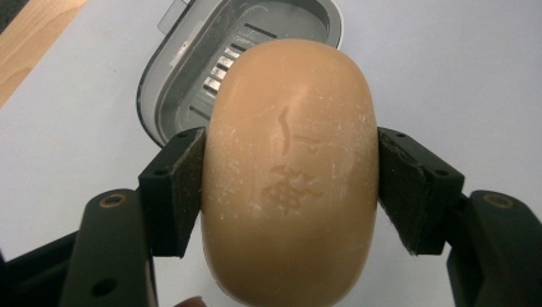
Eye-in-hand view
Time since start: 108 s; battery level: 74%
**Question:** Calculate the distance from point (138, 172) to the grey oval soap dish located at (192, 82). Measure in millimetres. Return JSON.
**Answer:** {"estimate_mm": 85}

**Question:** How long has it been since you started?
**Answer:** It has been 108 seconds since I started.

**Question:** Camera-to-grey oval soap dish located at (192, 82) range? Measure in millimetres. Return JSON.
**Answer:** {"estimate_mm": 164}

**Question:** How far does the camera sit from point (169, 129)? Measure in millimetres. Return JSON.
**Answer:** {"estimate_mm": 155}

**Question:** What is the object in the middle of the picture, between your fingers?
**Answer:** A bar of soap

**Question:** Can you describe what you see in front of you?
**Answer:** I'm holding an orange-tan bar of soap with characters pressed into its top between my two black fingers. Behind it is a grey soap dish with slots in its base, resting on a pale surface. A bit of wood-look surface shows in the top left corner.

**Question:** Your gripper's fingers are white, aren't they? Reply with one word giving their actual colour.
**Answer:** Black

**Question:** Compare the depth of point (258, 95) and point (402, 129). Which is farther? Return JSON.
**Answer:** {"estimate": "point (402, 129)"}

